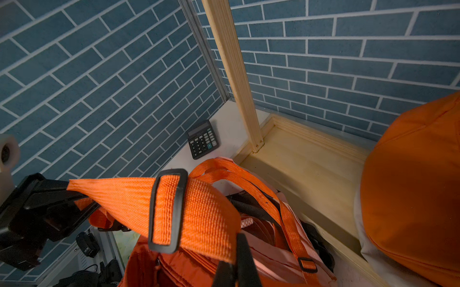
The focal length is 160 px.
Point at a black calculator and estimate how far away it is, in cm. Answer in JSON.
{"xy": [203, 142], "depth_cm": 66.3}
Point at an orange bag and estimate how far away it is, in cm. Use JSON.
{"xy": [411, 172], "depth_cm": 28.0}
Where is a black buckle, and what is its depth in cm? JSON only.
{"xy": [170, 248], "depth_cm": 8.8}
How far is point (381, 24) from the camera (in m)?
0.301
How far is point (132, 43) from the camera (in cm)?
51.3
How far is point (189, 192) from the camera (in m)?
0.098
